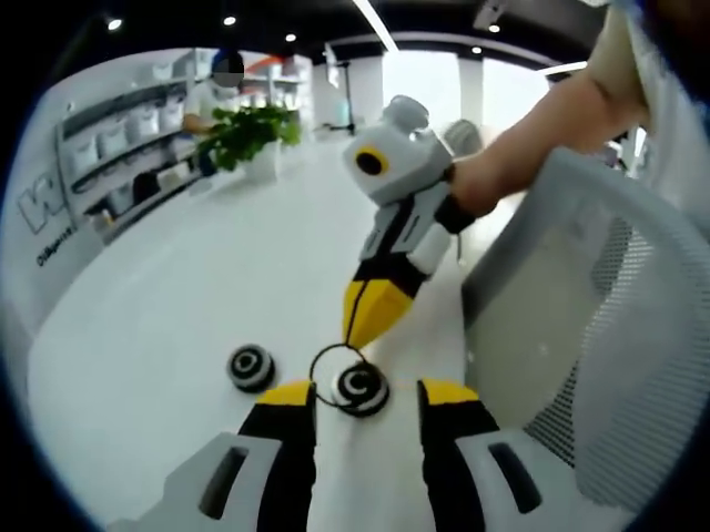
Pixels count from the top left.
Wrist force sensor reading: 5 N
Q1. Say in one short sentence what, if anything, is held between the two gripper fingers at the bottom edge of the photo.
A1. Nothing is held between the two fingers, which are open.

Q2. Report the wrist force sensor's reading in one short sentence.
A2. The wrist force sensor reads 5 N.

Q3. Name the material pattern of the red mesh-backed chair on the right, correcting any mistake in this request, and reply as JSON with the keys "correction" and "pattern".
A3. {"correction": "the chair is grey, not red", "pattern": "mesh"}

Q4. distance camera the point at (182, 153)
(Unit: inches) A rough figure will do.
A4. 72 inches

Q5. Hey, which is nearer the camera, the spot near (361, 388) or the point at (341, 273)?
A5. the spot near (361, 388)

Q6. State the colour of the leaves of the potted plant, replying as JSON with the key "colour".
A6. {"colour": "green"}

Q7. What's the depth to the point at (168, 325)? (Unit: inches) A rough figure will do.
A7. 9 inches

Q8. Tell me if the point at (321, 456) is beyond 10 inches from the camera. Reply YES or NO.
A8. NO

